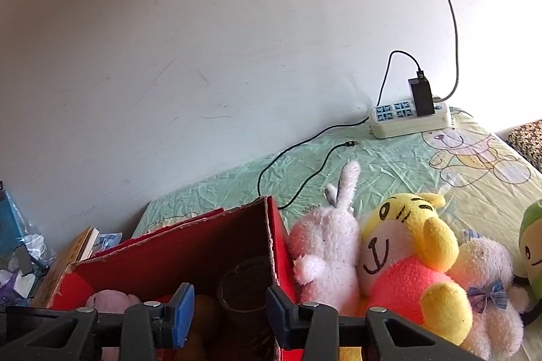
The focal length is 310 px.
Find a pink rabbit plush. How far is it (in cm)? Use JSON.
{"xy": [327, 252], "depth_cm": 25.7}
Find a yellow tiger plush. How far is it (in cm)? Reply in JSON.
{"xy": [410, 260], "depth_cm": 22.2}
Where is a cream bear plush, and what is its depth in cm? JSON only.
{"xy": [488, 297], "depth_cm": 18.4}
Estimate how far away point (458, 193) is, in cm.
33.7
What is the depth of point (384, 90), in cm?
57.1
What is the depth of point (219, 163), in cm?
70.0
